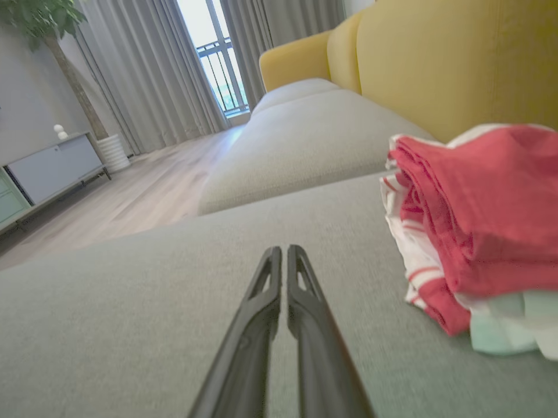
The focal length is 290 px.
(1) Give me the depth of pixel (x=147, y=37). I need it in millimetres. A rough figure will do.
Solution: 3321 millimeters
(2) I'd like the distance from the camera to pixel (x=442, y=309). I need it in millimetres. A rough figure will do.
Solution: 164 millimeters
(3) From where the camera is, is pixel (x=132, y=396) the more distant one compared to pixel (x=170, y=114)? Answer yes or no.
Solution: No
(4) Is pixel (x=376, y=88) farther from the camera than pixel (x=331, y=119), or is it the other way around?
Solution: Pixel (x=376, y=88)
